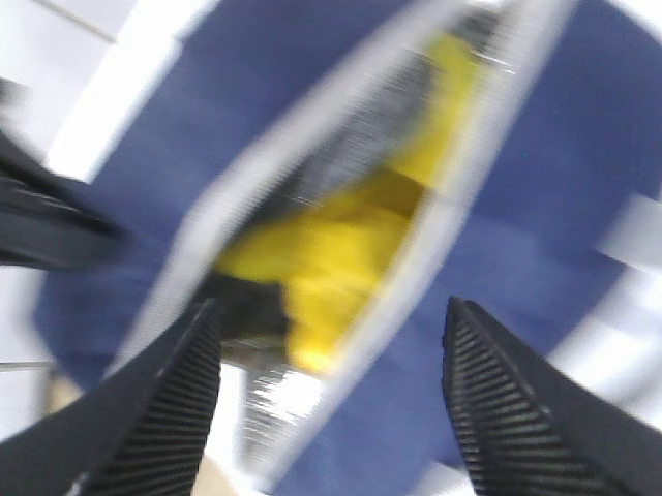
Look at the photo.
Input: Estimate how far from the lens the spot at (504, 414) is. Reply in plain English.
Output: Somewhere near 8.5 centimeters.
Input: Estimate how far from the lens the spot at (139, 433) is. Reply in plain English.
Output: Somewhere near 7.4 centimeters.
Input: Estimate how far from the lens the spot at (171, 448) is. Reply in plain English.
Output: Somewhere near 8.9 centimeters.
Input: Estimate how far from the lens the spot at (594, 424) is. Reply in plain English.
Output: Somewhere near 7.1 centimeters.
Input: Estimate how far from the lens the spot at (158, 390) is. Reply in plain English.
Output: Somewhere near 8.2 centimeters.
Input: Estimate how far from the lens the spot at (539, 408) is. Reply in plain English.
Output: Somewhere near 7.5 centimeters.
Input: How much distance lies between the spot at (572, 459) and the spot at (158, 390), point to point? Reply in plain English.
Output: roughly 6.1 centimeters
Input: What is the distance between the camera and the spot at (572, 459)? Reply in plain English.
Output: 6.3 centimeters.
